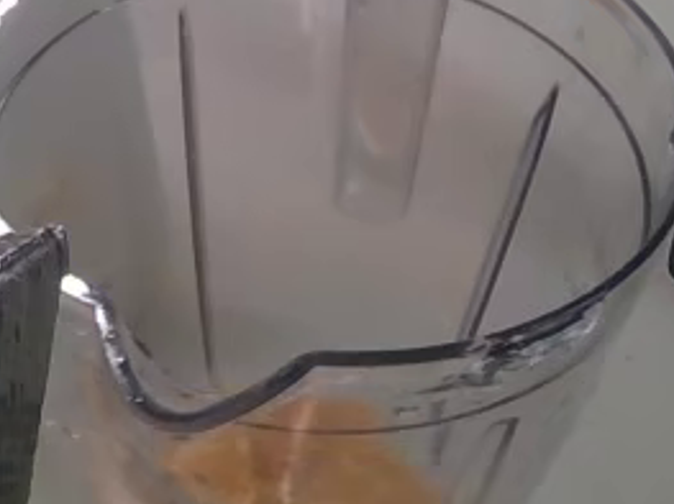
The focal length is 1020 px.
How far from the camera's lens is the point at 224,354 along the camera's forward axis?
341 millimetres

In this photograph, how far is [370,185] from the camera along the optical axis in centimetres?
27.8

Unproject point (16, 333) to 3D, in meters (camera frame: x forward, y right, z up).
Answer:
(0.085, -0.027, -0.007)

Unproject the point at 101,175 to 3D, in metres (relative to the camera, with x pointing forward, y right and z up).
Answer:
(0.244, -0.058, 0.019)

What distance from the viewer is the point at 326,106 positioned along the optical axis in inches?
10.28

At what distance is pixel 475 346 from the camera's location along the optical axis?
0.139 metres

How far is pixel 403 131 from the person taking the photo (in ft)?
0.852

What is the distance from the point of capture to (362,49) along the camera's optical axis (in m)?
0.247

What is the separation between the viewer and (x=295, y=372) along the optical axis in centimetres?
13.4

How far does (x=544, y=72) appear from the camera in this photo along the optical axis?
220mm

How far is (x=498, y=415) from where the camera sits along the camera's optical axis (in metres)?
0.158

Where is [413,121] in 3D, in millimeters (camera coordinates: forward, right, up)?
(256, 19, 33)
